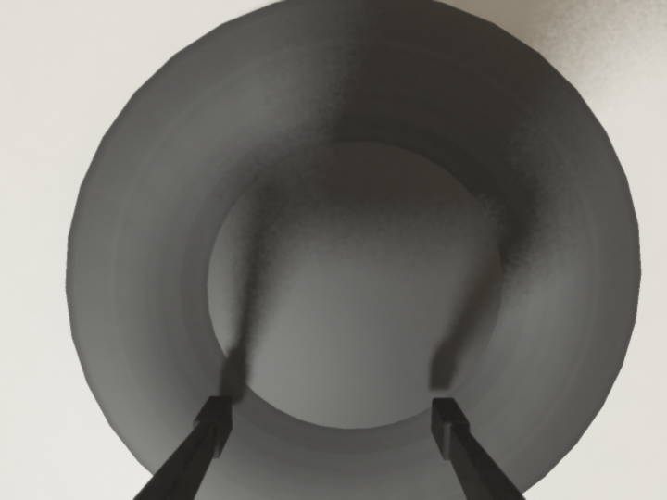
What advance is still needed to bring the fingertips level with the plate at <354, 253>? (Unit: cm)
1.1 centimeters.
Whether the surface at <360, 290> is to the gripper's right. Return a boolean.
True
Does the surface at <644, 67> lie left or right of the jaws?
Right.
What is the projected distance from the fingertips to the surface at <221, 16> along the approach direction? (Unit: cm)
1.0 centimeters.
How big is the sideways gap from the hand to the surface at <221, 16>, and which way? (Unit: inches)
Left 1.4 inches.
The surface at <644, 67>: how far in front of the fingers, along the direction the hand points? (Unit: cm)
1.6 centimeters.
